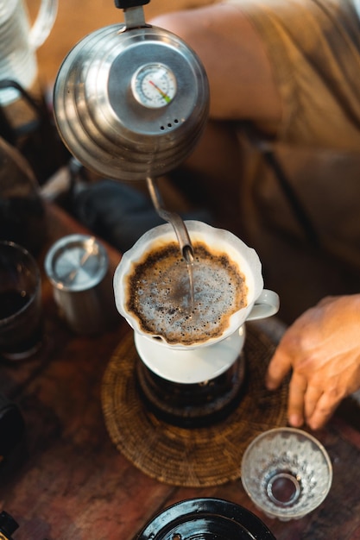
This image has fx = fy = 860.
### What's the grasp width for the thermometer dial on kettle near (154,85)?
3.7 centimeters.

### Please check if the silver metal kettle body near (131,100)'s width goes beyond 9 centimeters. Return a boolean.
True

### Distance between the textured drinking glass near (286,473) and the thermometer dial on kettle near (154,85) please
36.7 centimeters.

### How far from the camera would you say the thermometer dial on kettle near (154,85) is?
69.6 centimeters.

### How wide is the textured drinking glass near (286,473) from the gripper's point of view?
8.1 centimeters.

### depth from camera for the white ceramic dripper near (214,347)
76.4 centimeters.

